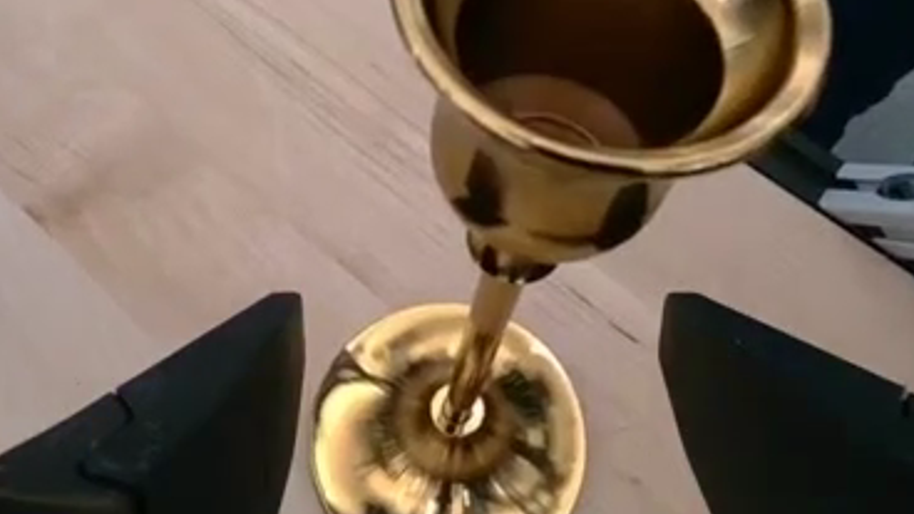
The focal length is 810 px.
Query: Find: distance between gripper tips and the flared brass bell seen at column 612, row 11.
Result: Approximately 51 millimetres.
